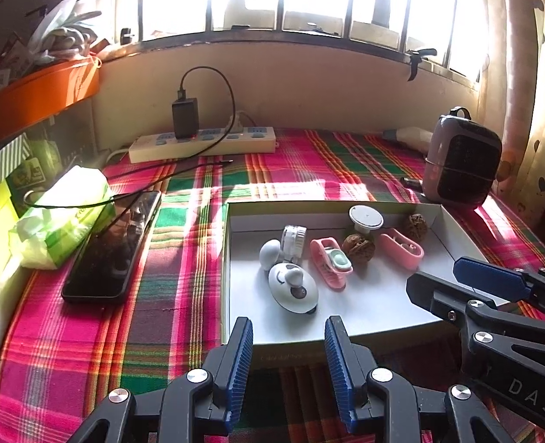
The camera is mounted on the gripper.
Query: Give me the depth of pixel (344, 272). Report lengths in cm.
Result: About 19.8 centimetres.
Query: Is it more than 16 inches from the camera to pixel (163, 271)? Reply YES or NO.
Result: NO.
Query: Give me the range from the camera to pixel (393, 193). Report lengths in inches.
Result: Pixel (393, 193) sits about 13.8 inches away.
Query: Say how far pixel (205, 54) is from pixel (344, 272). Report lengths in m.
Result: roughly 0.476 metres
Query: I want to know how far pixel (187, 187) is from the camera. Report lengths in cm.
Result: Its depth is about 33.9 centimetres.
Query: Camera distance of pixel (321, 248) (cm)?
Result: Roughly 21.9 centimetres.
